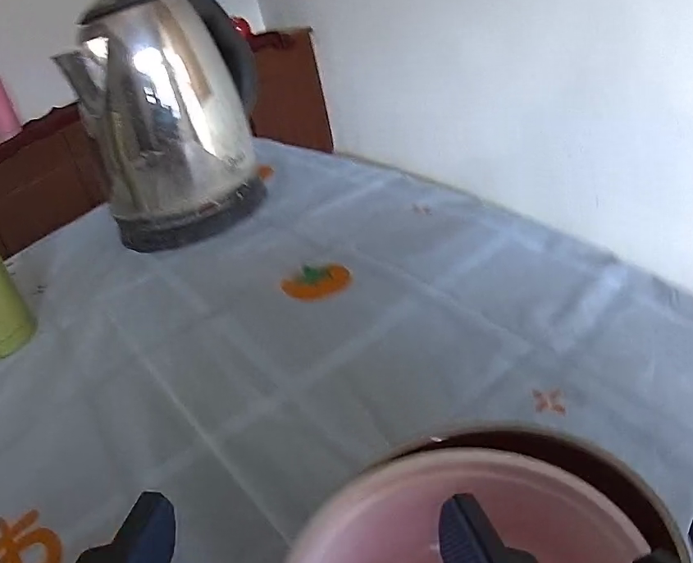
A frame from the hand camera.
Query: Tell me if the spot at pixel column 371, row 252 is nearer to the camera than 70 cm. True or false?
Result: True.
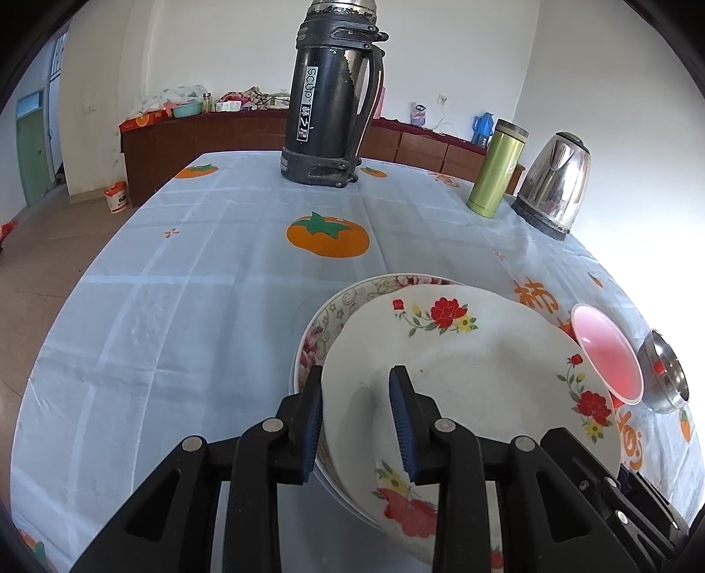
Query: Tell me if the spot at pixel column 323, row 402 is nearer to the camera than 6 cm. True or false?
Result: False.
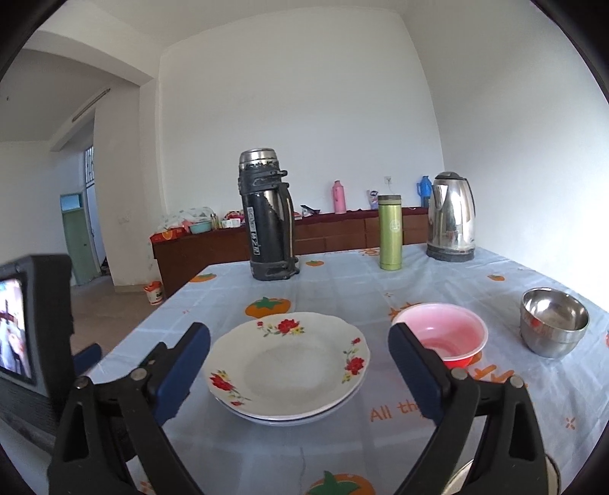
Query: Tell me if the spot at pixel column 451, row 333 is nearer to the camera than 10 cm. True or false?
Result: False.
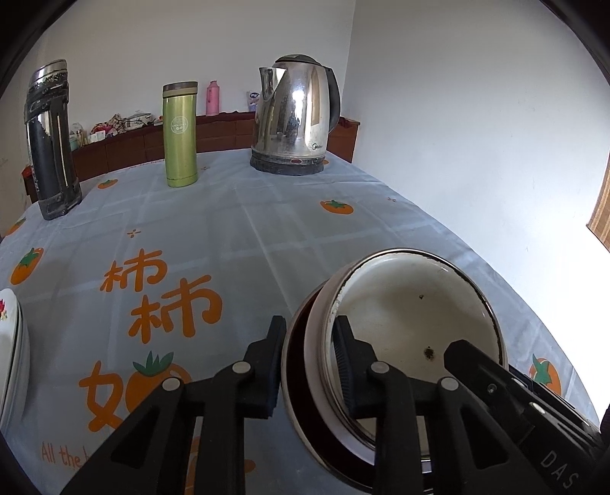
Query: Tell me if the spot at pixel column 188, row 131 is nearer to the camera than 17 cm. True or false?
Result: False.
